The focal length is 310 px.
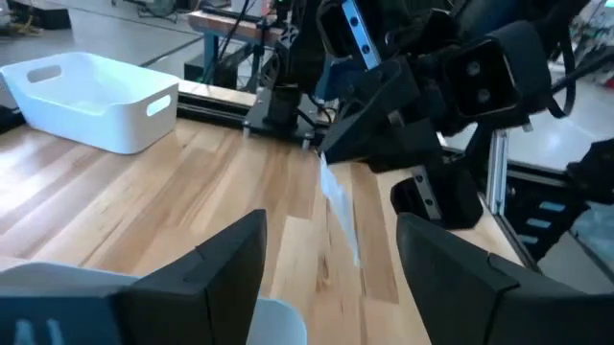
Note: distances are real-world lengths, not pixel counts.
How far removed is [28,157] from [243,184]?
276 millimetres

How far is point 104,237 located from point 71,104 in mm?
330

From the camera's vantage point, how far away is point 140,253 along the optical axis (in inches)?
12.26

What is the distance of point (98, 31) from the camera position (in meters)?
3.472

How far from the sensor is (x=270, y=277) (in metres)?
0.317

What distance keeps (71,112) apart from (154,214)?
7.84 inches

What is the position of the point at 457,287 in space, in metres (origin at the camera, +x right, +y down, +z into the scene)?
(0.035, 0.027, 0.073)

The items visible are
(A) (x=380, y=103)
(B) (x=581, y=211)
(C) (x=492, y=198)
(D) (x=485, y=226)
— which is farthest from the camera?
(B) (x=581, y=211)

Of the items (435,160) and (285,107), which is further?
(285,107)

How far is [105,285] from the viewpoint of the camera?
200mm

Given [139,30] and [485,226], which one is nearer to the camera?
[485,226]

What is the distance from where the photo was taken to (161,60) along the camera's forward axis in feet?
10.092

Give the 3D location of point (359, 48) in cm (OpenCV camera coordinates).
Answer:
(3.6, -9.2, 22.4)

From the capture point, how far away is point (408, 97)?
19.1 cm

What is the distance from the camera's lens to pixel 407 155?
203 mm

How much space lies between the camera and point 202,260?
0.225 feet

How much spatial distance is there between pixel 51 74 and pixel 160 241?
0.365 meters

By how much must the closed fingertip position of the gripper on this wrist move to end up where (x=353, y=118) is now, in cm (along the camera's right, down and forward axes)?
(1.6, -5.3, 7.5)

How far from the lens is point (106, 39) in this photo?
10.668ft

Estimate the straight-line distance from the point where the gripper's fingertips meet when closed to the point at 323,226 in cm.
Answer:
29.0

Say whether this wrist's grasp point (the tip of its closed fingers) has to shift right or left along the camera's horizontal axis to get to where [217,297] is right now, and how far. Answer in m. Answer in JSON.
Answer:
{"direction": "left", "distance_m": 0.028}

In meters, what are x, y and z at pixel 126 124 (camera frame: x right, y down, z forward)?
(-0.245, -0.068, 0.413)

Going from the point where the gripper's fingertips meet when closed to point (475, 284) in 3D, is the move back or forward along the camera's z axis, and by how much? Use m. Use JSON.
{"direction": "back", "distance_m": 0.043}

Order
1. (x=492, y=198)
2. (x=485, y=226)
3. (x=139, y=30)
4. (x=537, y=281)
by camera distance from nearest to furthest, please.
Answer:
(x=537, y=281), (x=485, y=226), (x=492, y=198), (x=139, y=30)

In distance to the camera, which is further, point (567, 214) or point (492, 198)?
point (567, 214)

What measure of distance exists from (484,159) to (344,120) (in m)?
0.470

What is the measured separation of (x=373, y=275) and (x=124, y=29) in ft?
14.886
